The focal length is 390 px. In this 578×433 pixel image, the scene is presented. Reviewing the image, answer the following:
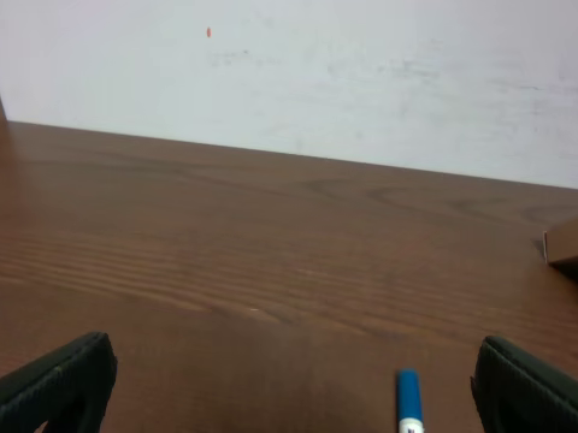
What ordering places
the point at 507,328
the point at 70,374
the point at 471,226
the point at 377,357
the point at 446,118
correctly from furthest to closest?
the point at 446,118 > the point at 471,226 > the point at 507,328 > the point at 377,357 > the point at 70,374

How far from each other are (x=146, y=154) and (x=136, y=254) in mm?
252

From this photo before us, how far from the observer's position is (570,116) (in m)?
0.540

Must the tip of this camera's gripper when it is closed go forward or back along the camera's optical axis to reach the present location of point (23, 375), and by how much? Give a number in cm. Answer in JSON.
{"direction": "back", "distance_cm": 2.6}

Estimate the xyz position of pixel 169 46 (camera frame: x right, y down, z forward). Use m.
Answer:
(-0.176, -0.250, 0.572)

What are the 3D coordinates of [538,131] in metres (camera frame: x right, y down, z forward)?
(0.361, -0.123, 0.557)

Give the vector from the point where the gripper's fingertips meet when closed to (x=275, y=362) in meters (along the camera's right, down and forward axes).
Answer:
(-0.010, 0.076, 0.198)

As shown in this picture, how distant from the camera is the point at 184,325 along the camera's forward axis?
31.9 cm

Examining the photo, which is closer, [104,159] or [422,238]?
[422,238]

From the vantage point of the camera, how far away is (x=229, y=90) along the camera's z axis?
0.594m

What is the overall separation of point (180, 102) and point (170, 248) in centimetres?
30.2

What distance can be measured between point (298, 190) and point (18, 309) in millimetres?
335

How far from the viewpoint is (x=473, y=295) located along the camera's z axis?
0.372 metres

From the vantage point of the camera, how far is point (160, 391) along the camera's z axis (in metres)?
0.267

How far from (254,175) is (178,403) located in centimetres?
35.4

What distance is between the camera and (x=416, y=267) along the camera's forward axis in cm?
40.3

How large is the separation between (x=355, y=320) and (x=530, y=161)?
0.428m

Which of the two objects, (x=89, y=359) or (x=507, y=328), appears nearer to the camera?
(x=89, y=359)

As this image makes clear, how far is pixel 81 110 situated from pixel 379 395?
24.72 inches

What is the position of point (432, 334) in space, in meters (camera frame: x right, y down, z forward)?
(0.121, 0.100, 0.327)

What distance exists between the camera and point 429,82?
54.5cm

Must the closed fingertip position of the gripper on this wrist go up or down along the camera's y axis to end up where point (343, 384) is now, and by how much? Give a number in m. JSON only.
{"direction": "down", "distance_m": 0.087}

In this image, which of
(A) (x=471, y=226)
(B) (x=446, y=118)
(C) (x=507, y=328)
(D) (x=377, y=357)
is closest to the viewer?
(D) (x=377, y=357)

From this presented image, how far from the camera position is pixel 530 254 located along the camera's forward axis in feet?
1.439

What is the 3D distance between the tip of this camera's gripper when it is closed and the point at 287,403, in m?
0.194

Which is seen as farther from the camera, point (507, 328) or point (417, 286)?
point (417, 286)

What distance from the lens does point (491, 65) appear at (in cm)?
52.2
